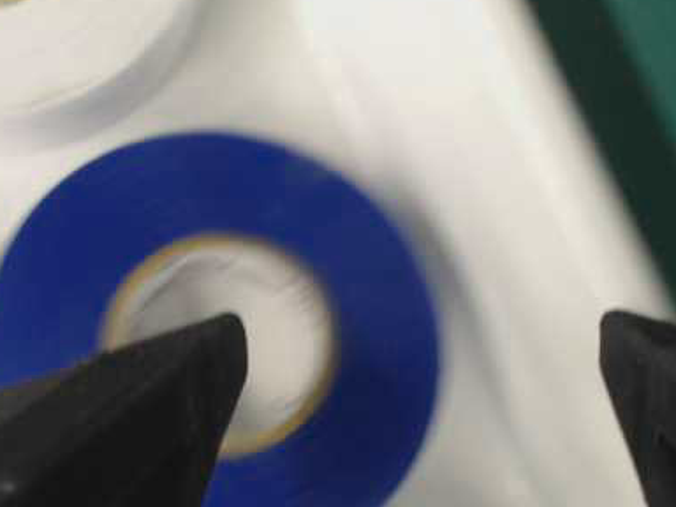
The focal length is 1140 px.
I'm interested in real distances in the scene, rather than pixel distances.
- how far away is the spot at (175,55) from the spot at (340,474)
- About 8.4 cm.
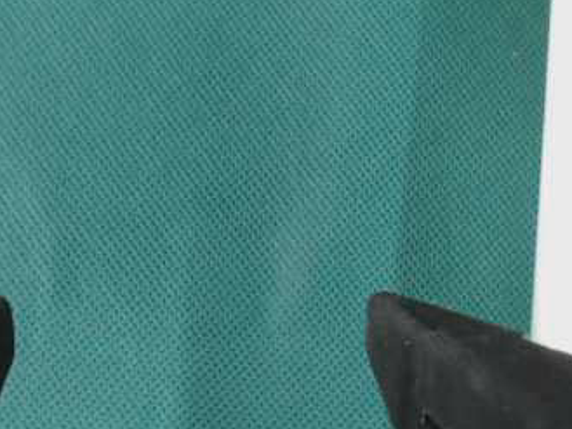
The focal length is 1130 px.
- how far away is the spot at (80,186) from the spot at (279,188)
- About 4.0 cm.
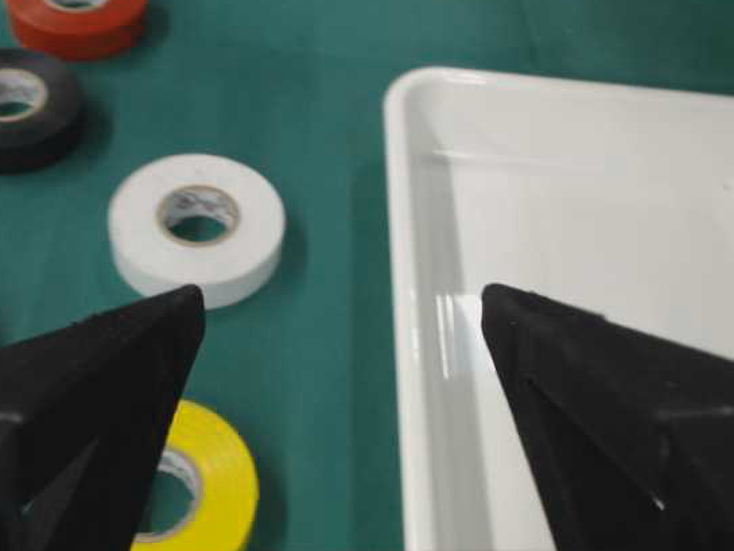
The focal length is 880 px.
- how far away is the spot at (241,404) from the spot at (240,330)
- About 3.6 cm.
